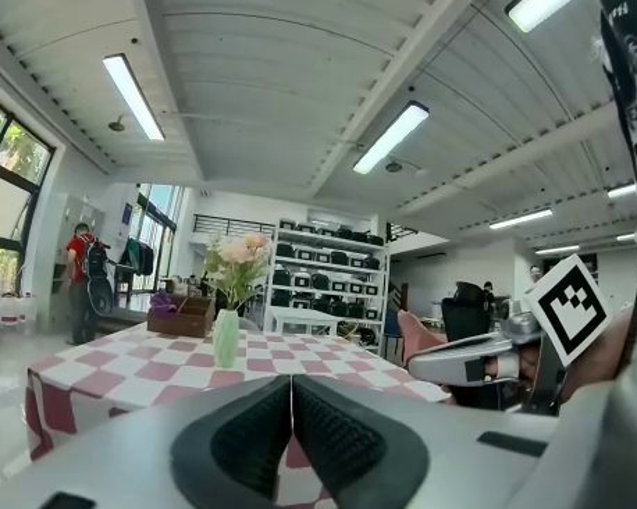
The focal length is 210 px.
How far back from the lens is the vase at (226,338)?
15.2 in.

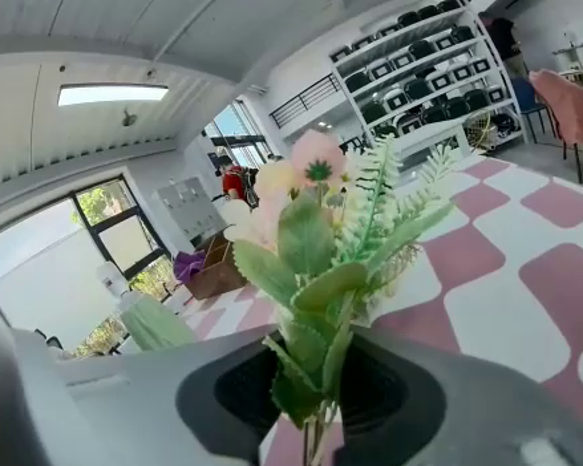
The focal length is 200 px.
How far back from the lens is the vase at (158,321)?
6.9 in.

